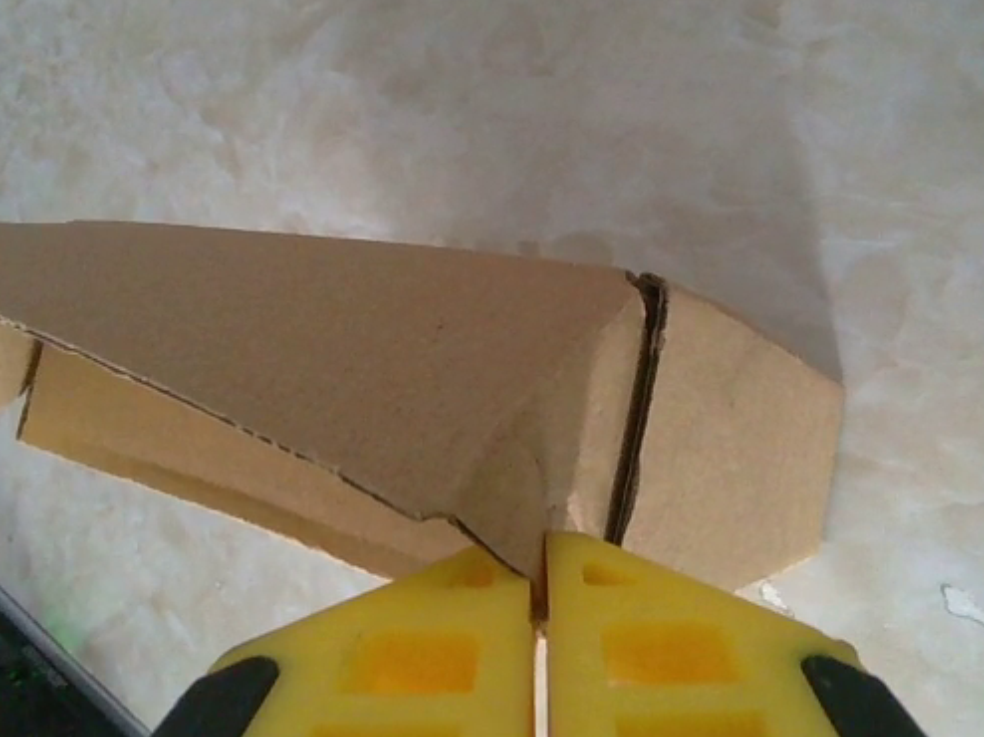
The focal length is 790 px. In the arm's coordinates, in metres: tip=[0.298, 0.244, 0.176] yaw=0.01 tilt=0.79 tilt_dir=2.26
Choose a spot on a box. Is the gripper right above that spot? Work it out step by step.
Box: at (391, 405)
Where the gripper would land: (689, 518)
Gap right in the picture ≈ -0.007 m
Gap up in the picture ≈ 0.020 m
Picture right, in the arm's axes = (cos(yaw), sin(yaw)) = (cos(0.01), sin(0.01)) = (1.000, 0.010)
Picture up, in the arm's axes = (-sin(yaw), cos(yaw)) = (-0.010, 1.000)
Move = gap right × picture right + gap up × picture up = -0.007 × (1.000, 0.010) + 0.020 × (-0.010, 1.000) = (-0.007, 0.020) m
Target = tip + move = (0.298, 0.244) + (-0.007, 0.020) = (0.291, 0.264) m
Length of the move = √((-0.007)² + 0.020²) = 0.021 m
Lined up (within 0.02 m)? 0.021 ≥ 0.02, so no
